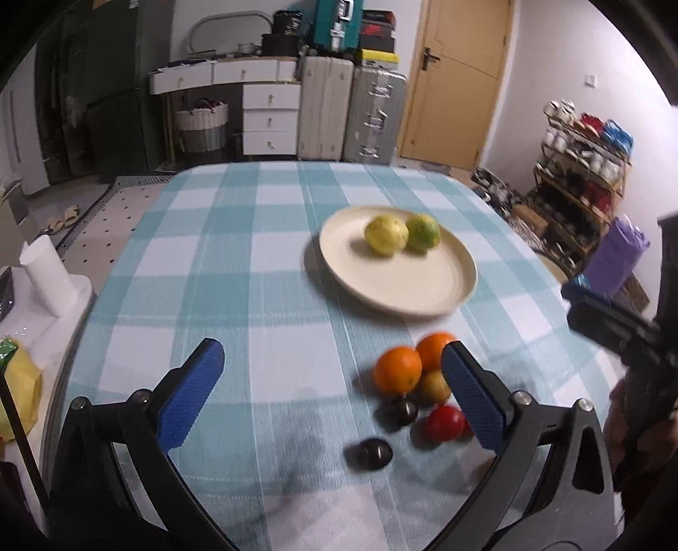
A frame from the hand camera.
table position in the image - (203, 255)
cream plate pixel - (423, 292)
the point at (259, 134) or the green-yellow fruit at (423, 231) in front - The green-yellow fruit at (423, 231).
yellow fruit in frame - Yes.
